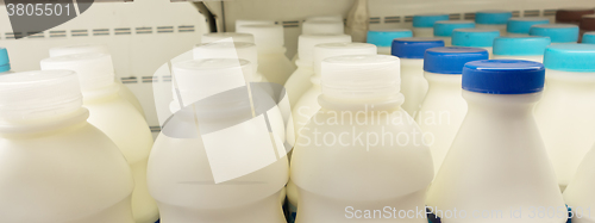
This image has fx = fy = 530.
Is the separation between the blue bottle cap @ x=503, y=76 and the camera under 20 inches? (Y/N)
Y.
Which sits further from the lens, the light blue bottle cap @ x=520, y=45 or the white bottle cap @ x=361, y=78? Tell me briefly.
The light blue bottle cap is further.
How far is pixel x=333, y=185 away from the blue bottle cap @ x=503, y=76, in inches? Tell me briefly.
Roughly 4 inches in a straight line.
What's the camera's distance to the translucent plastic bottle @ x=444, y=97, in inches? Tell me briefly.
Maybe 13 inches.
